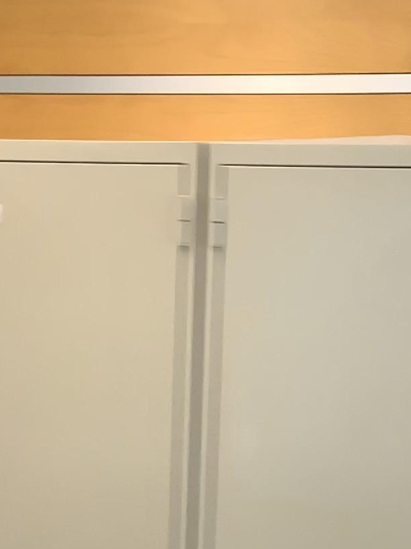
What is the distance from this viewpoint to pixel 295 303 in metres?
1.94

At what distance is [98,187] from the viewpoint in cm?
205

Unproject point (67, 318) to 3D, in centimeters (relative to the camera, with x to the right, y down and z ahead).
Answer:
(-26, 9, 207)

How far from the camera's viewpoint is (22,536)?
210cm

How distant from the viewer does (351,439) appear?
190 cm

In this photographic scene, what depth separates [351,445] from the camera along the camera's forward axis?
6.24 ft

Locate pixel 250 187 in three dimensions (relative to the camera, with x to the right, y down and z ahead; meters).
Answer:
(0.08, -0.16, 1.97)

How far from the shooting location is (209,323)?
198cm

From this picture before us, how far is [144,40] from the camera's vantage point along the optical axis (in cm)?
258

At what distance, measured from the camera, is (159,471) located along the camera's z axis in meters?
2.01

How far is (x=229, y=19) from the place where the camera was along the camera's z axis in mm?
2518

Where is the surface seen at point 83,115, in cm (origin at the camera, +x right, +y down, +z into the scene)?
(-29, -37, 263)
